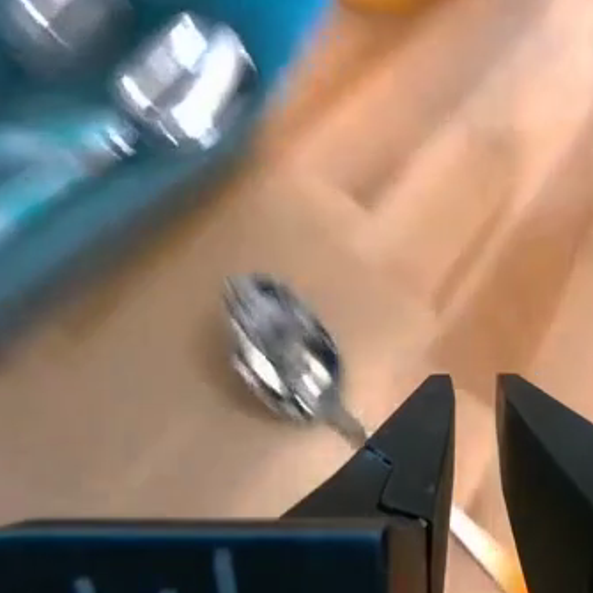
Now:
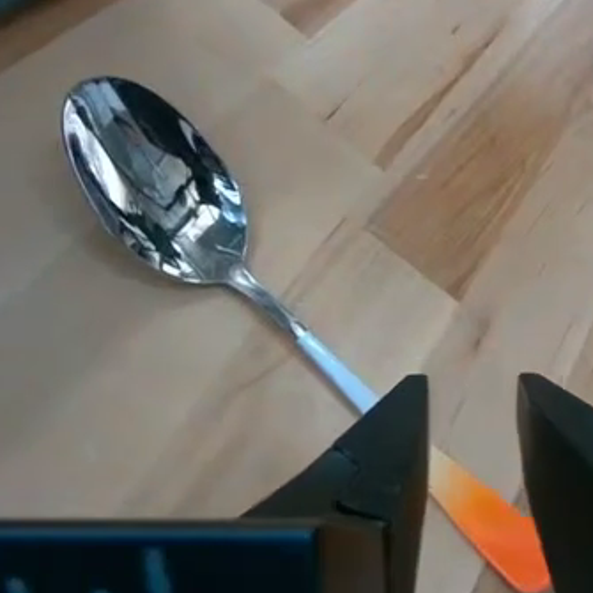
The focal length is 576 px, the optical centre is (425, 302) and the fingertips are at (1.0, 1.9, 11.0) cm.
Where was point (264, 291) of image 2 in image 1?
[352, 419]
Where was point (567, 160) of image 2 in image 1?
[581, 289]
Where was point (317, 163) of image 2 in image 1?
[387, 314]
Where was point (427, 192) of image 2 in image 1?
[472, 328]
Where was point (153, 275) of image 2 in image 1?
[274, 418]
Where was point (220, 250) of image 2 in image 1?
[323, 394]
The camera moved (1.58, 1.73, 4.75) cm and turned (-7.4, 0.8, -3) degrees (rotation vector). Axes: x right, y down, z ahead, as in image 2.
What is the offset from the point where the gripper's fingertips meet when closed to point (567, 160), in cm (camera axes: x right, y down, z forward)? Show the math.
In image 1: (581, 289)
Lens distortion: small
Without the rotation = (581, 289) rotated by (7.4, -0.8, 3) degrees = (576, 222)
Disparity in y = 222 - 160 = 62 px
Pixels from centre = 222 - 302 = -80 px
Depth = (focal length × move down - pixels from centre × move ahead) / disparity = (576 × 1.73 - (-80) × 4.75) / 62 = (996.48 - (-380)) / 62 = 1376.48 / 62 = 22.2 cm
Right of the camera = (x - centre x) × depth / focal length = (567 - 425) × 22.2 / 576 = 5.5 cm
Down from the camera = (y - centre y) × depth / focal length = (160 - 302) × 22.2 / 576 = -5.5 cm
From the fingertips = (right, down, depth) - fingertips = (5.5, -5.5, 22.2) - (1.0, 1.9, 11.0) = (4.5, -7.4, 11.2) cm
If I closed now, would that point be between the fingertips? no
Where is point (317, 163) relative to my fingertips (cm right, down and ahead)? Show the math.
In image 1: (387, 314)
Lens distortion: small
Without the rotation = (387, 314) rotated by (7.4, -0.8, 3) degrees = (380, 237)
Disparity in y = 237 - 163 = 74 px
Pixels from centre = 237 - 302 = -65 px
Depth = (focal length × move down - pixels from centre × move ahead) / disparity = (576 × 1.73 - (-65) × 4.75) / 74 = (996.48 - (-308.75)) / 74 = 1305.23 / 74 = 17.6 cm
Right of the camera = (x - centre x) × depth / focal length = (317 - 425) × 17.6 / 576 = -3.3 cm
Down from the camera = (y - centre y) × depth / focal length = (163 - 302) × 17.6 / 576 = -4.2 cm
From the fingertips = (right, down, depth) - fingertips = (-3.3, -4.2, 17.6) - (1.0, 1.9, 11.0) = (-4.3, -6.1, 6.6) cm
If I closed now, would that point be between the fingertips? no
